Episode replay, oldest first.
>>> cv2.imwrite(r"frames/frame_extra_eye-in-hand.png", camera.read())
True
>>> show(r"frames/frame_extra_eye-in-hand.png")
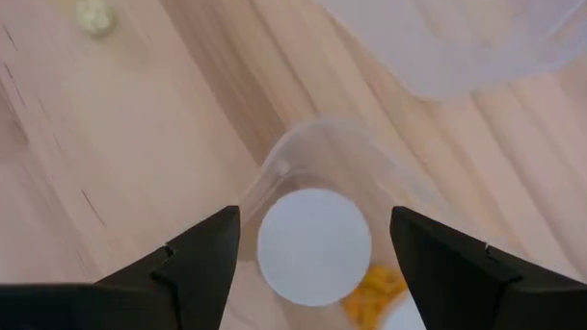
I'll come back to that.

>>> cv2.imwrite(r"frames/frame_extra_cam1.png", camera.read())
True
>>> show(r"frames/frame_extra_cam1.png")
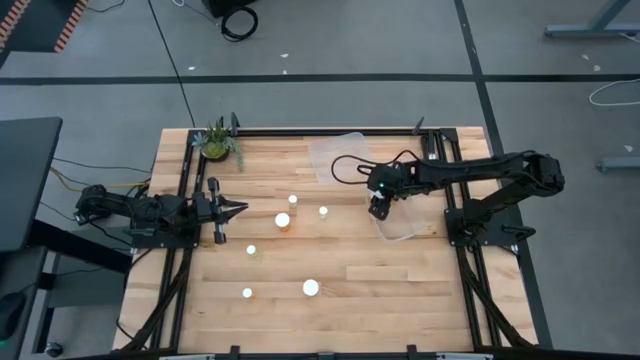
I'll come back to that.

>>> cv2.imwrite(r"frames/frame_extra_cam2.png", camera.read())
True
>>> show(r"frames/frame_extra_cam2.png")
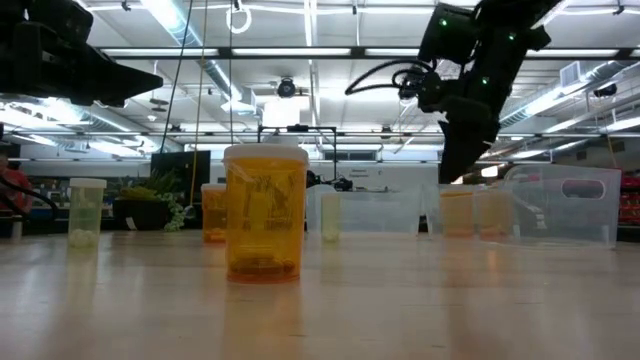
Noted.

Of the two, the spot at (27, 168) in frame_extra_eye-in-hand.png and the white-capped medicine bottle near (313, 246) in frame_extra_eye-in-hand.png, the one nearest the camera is the white-capped medicine bottle near (313, 246) in frame_extra_eye-in-hand.png.
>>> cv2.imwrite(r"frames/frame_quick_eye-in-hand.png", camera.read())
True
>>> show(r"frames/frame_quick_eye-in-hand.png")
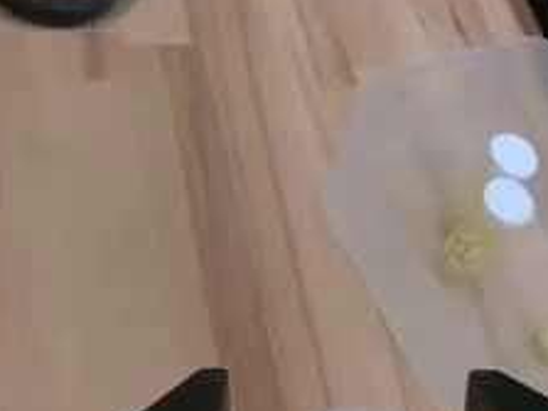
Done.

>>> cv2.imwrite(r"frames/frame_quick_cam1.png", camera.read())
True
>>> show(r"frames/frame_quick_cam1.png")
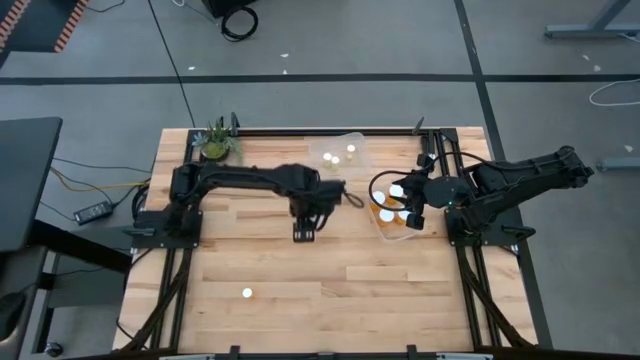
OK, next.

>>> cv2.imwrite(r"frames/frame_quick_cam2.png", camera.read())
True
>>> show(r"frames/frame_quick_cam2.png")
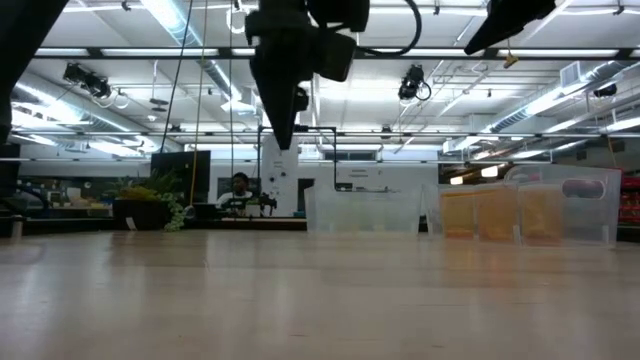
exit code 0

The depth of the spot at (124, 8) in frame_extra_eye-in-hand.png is 196 millimetres.
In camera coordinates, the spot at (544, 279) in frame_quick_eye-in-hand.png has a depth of 450 millimetres.
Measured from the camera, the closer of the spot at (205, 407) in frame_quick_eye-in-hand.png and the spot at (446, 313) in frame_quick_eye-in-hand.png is the spot at (205, 407) in frame_quick_eye-in-hand.png.
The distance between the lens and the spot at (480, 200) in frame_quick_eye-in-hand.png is 388 millimetres.
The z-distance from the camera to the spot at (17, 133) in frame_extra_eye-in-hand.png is 185 millimetres.
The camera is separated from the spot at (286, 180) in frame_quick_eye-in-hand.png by 438 millimetres.
